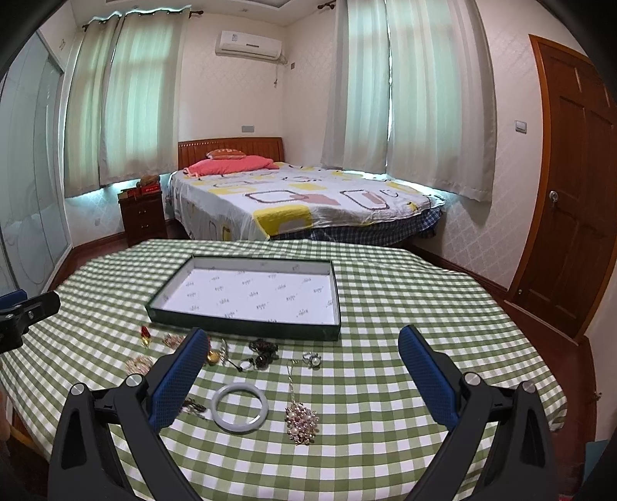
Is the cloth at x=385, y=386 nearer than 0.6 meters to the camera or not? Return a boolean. True
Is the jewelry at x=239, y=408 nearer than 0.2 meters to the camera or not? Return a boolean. False
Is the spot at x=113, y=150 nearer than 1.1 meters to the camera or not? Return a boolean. False
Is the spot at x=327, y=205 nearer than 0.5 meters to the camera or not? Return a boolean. False
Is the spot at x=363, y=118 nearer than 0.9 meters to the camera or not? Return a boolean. False
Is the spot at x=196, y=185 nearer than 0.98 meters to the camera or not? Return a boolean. False
